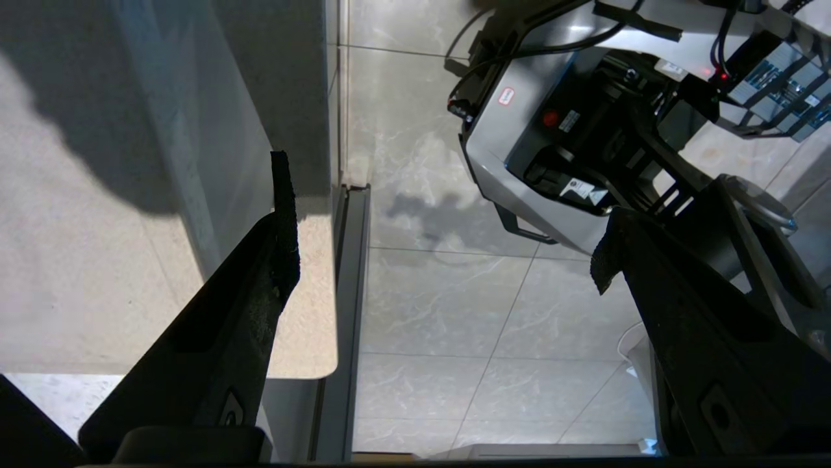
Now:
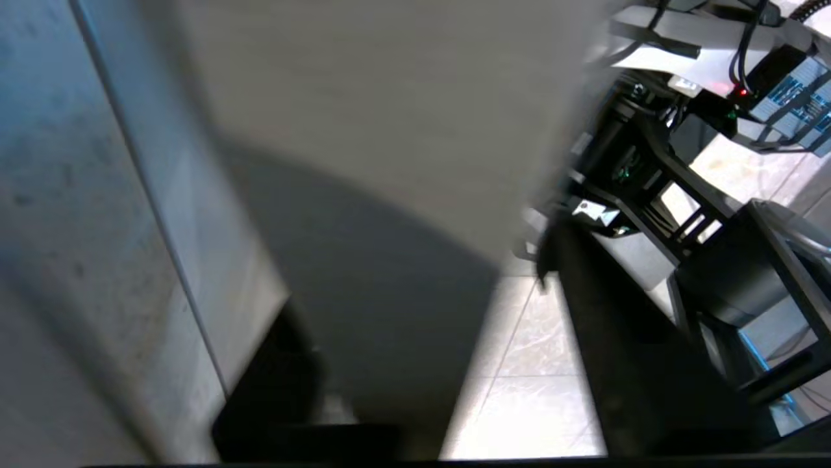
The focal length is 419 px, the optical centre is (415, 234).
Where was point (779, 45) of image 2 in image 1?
[758, 31]
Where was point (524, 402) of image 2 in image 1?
[518, 384]
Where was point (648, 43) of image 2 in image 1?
[631, 25]
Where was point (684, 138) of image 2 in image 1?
[674, 123]
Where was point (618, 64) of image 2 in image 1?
[602, 44]
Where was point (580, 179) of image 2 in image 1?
[569, 157]
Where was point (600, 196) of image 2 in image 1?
[590, 175]
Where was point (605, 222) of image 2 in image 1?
[594, 201]
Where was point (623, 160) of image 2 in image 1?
[611, 142]
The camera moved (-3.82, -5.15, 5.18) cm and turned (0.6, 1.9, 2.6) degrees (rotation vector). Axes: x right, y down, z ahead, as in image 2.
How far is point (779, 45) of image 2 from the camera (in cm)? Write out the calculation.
Match in image 1: (758, 31)
Lens distortion: small
With the camera's turn undone = (758, 31) rotated by (-0.6, -1.9, -2.6) degrees = (725, 27)
Parallax in x = 725 − 779 = -54 px
Pixels from centre = 725 − 415 = 310 px
Depth = (focal length × move right − pixels from centre × move ahead) / parallax = (419 × (-3.82) − 310 × 5.18) / (-54) = (-1600.58 − 1605.8) / (-54) = -3206.38 / (-54) = 59.4 cm
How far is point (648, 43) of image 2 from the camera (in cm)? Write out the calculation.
Match in image 1: (631, 25)
Lens distortion: small
With the camera's turn undone = (631, 25) rotated by (-0.6, -1.9, -2.6) degrees = (603, 25)
Parallax in x = 603 − 648 = -45 px
Pixels from centre = 603 − 415 = 188 px
Depth = (focal length × move right − pixels from centre × move ahead) / parallax = (419 × (-3.82) − 188 × 5.18) / (-45) = (-1600.58 − 973.84) / (-45) = -2574.42 / (-45) = 57.2 cm
